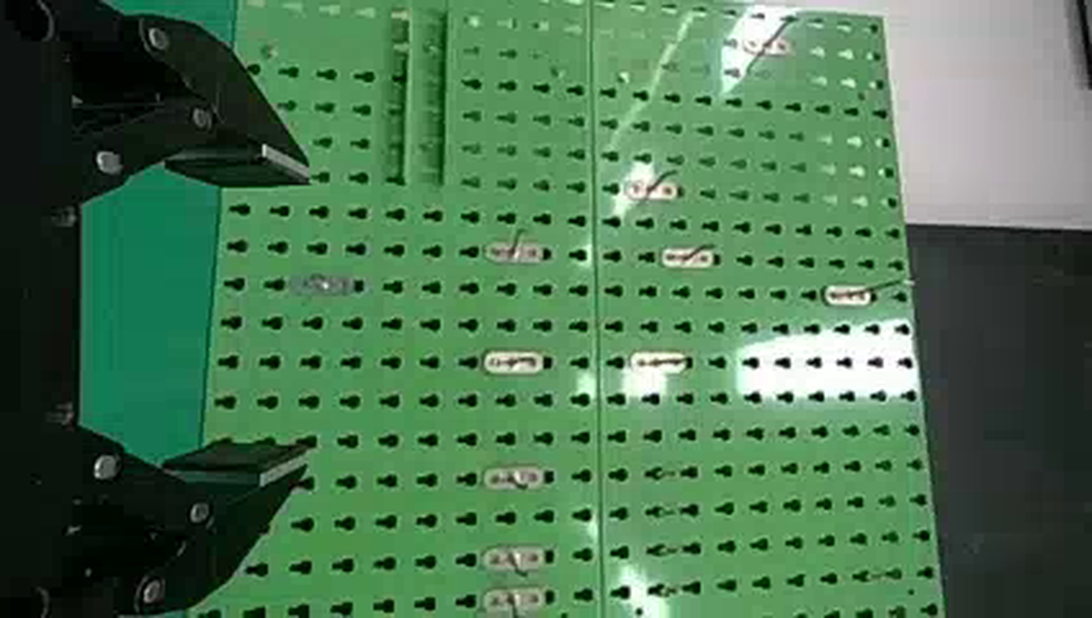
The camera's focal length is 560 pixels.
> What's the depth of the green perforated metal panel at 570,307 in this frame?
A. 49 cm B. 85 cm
B
